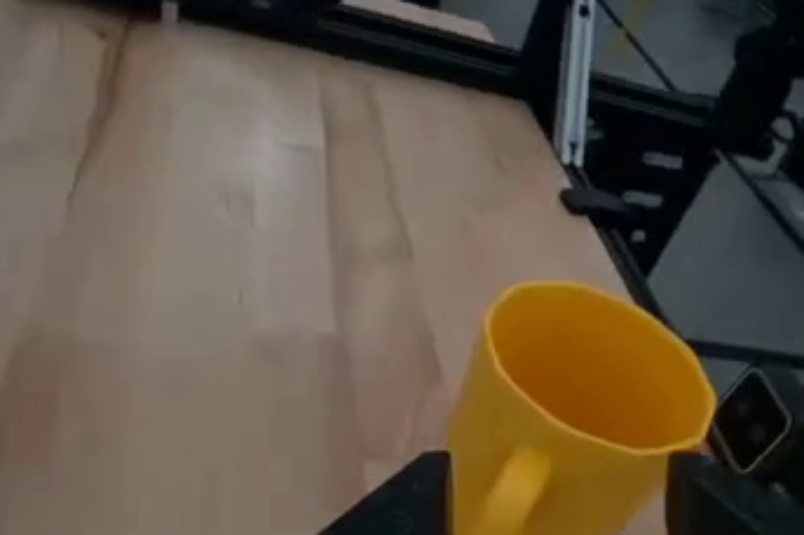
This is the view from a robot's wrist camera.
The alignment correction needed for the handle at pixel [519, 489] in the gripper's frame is 0.5cm to the left and 6.2cm down.
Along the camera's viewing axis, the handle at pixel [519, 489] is 23.3cm out.
